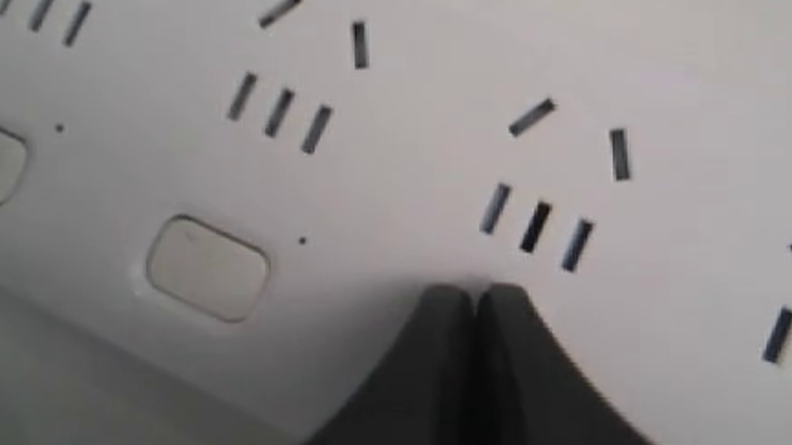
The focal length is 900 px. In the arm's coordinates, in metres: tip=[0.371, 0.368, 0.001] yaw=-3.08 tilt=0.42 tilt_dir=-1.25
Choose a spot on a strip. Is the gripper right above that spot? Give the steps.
Strip: at (496, 209)
Going straight down, the gripper lands at: (476, 395)
Offset right in the image ≈ 0.003 m
Offset up in the image ≈ 0.025 m
Image right, in the arm's axes = (cos(yaw), sin(yaw)) = (cos(-3.08), sin(-3.08)) = (-0.998, -0.062)
Image up, in the arm's axes = (-sin(yaw), cos(yaw)) = (0.062, -0.998)
Move = offset right × image right + offset up × image up = 0.003 × (-0.998, -0.062) + 0.025 × (0.062, -0.998) = (-0.001, -0.025) m
Target = tip + move = (0.371, 0.368) + (-0.001, -0.025) = (0.370, 0.343) m
Distance to move = √((-0.001)² + (-0.025)²) = 0.025 m
Lined up (within 0.02 m)? 0.025 ≥ 0.02, so no
